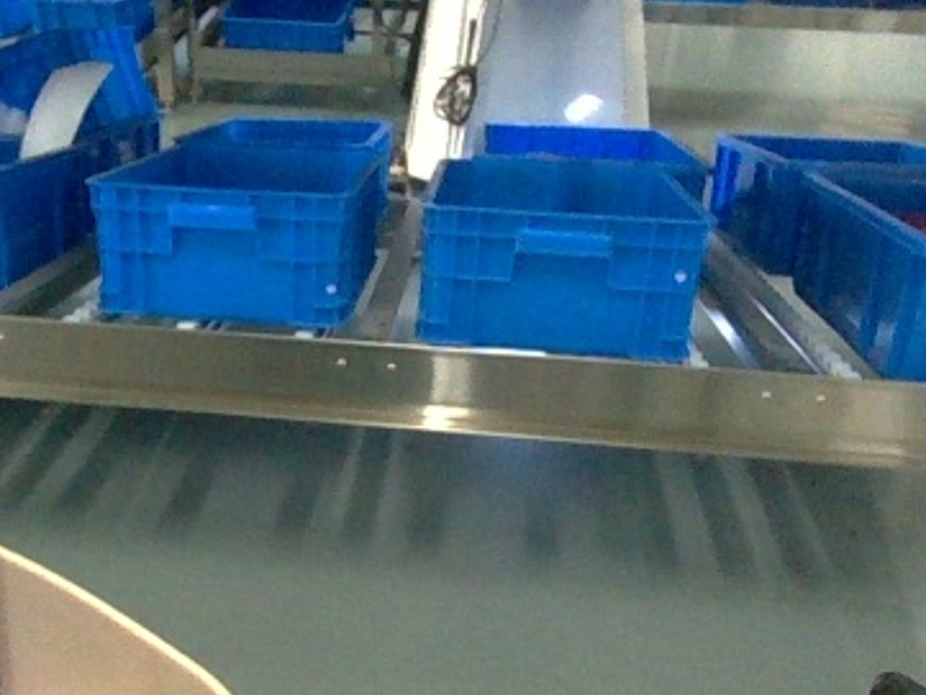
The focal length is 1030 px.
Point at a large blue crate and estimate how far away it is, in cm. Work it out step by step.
Pixel: (557, 255)
Endpoints: (424, 244), (698, 266)
Span in the image = √((698 - 424)² + (266 - 244)²) = 275 px
True span ≈ 31.5 cm
Distance from the camera = focal length · true span / span in the image = 1030 · 31.5 / 275 = 118.0 cm
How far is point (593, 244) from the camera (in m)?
1.186
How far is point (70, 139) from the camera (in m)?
1.612
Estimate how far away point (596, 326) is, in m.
1.227
